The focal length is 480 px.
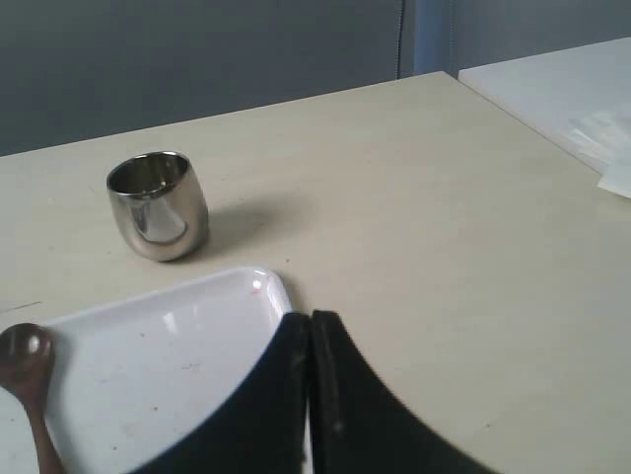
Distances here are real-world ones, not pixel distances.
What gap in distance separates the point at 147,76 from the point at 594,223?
62.4 cm

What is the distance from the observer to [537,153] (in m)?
0.48

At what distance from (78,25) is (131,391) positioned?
0.56 metres

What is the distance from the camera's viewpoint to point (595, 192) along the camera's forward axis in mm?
425

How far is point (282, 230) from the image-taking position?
431 millimetres

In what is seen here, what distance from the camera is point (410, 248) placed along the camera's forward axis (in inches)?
15.50

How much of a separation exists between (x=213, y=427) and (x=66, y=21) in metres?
0.74

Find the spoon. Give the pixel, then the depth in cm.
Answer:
[29,379], 31.8 cm

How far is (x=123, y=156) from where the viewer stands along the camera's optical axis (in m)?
0.58

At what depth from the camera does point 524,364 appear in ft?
0.98

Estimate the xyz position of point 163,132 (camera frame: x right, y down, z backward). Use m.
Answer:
(-0.192, -0.106, -0.619)

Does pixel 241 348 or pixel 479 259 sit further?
pixel 479 259

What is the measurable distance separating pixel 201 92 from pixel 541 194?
544mm

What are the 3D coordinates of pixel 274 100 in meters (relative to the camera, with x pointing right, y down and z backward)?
(-0.068, -0.198, -0.829)

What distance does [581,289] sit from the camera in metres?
0.34

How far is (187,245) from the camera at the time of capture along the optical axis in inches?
15.81

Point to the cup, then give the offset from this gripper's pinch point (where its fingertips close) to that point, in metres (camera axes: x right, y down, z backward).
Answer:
(159, 206), offset (-0.118, -0.039, -0.252)

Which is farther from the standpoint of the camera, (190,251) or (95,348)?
(190,251)

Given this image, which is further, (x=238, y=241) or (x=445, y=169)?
(x=445, y=169)
